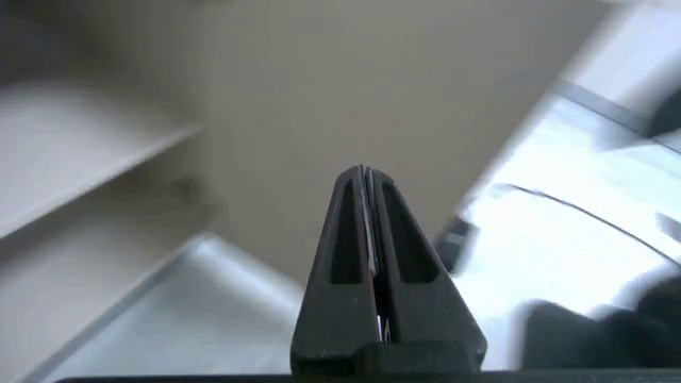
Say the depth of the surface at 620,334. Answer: Approx. 33.5 cm.
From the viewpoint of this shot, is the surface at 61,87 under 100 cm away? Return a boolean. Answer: True
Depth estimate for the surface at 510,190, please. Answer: Approx. 128.1 cm.
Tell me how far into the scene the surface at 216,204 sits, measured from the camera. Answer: Approx. 61.0 cm.
